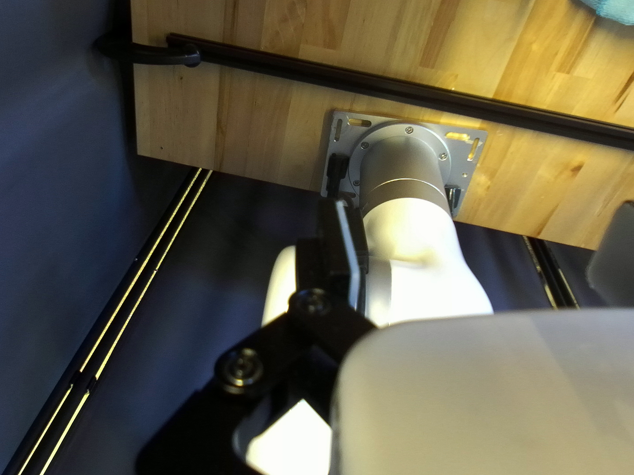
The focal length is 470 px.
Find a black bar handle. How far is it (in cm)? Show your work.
Position in the image: (119, 48)
Endpoints: (93, 44), (200, 58)
Size in pixels = √((200 − 93)² + (58 − 44)²) = 108 px
Physical size ≈ 11.9 cm
Depth = focal length × physical size ÷ size in pixels = 470 × 11.9 ÷ 108 = 51.8 cm
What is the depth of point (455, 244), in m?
0.39
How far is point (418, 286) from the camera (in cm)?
34.7
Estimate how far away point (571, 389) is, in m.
0.07
